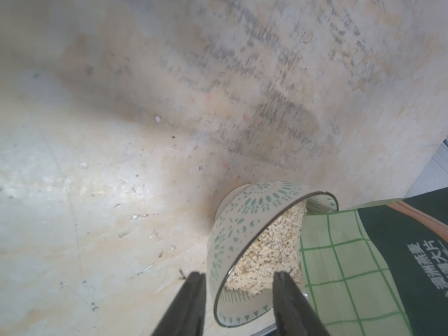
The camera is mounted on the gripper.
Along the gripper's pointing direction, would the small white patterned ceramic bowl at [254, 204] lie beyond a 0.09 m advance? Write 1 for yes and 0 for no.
0

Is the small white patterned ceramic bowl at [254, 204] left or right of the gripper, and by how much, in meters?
0.014 m right

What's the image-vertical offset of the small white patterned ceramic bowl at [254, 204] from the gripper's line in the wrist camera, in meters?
0.003 m up

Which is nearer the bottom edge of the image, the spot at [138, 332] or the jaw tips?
the spot at [138, 332]

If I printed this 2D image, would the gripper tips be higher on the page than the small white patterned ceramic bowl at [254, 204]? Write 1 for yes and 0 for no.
0

